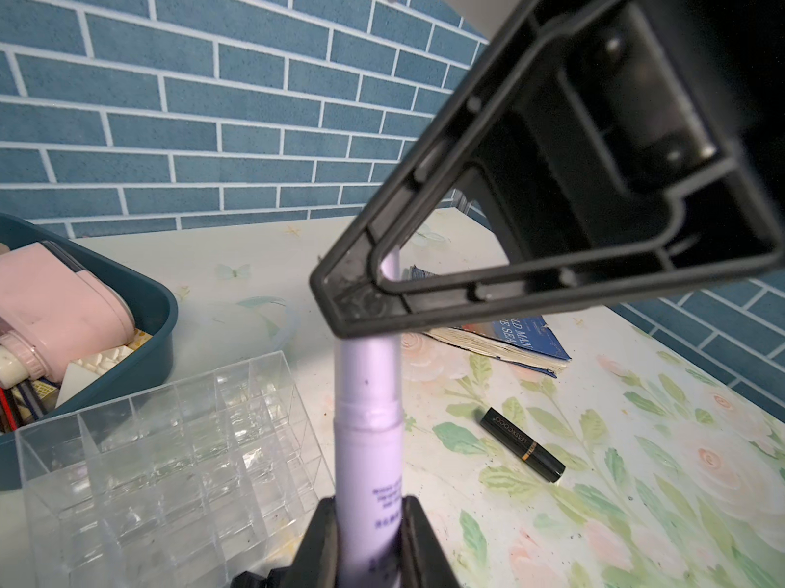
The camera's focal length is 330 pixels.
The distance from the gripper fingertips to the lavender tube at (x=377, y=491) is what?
1.3in.
